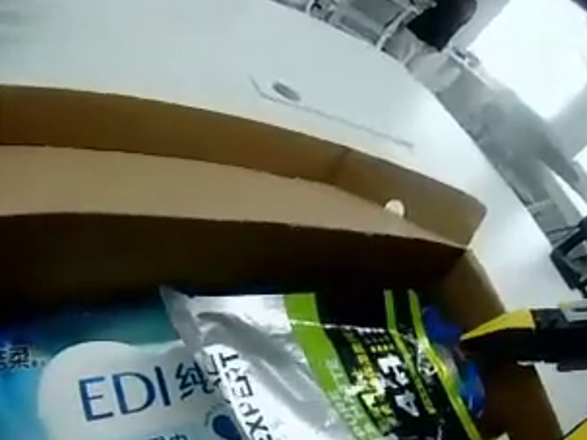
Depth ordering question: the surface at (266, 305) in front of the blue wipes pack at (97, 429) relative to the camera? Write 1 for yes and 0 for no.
0

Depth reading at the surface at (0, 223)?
~10.7 centimetres.

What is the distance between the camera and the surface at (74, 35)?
~38.7 centimetres.

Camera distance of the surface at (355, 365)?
~16.4 centimetres.

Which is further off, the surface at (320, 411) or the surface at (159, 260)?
The surface at (159, 260).

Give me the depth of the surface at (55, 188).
~14.2 centimetres.

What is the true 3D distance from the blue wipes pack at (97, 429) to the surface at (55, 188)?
~9.5 centimetres.

